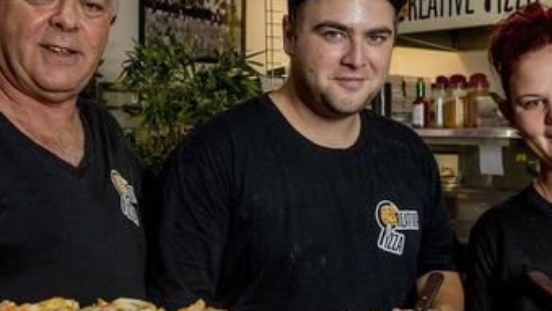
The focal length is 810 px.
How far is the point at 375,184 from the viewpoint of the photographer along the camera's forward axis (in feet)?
5.77

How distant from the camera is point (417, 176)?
1.85 m

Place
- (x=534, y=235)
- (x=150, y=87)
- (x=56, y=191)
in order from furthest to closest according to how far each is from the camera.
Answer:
(x=150, y=87), (x=534, y=235), (x=56, y=191)

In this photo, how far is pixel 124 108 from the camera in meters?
5.30

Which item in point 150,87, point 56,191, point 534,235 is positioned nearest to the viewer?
point 56,191

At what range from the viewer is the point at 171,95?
519 cm

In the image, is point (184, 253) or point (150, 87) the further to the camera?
point (150, 87)

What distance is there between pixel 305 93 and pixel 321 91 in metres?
0.06

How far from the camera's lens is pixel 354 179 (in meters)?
1.74

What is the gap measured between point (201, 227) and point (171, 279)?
0.39 feet

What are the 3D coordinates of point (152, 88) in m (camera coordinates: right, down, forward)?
(-0.79, -0.42, 5.19)

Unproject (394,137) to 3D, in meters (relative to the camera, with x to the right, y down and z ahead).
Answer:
(0.27, -0.04, 1.87)

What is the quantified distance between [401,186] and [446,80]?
10.1ft

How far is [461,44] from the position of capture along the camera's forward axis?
6.87m

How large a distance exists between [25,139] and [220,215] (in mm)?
409

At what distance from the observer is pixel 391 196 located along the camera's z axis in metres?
1.76

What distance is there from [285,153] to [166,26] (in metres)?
5.88

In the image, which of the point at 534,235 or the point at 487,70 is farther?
the point at 487,70

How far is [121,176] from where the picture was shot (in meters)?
1.66

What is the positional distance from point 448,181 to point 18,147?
3.60m

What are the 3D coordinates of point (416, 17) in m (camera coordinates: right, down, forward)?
(1.13, -1.12, 6.58)

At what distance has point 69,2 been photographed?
60.0 inches

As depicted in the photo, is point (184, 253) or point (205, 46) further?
point (205, 46)
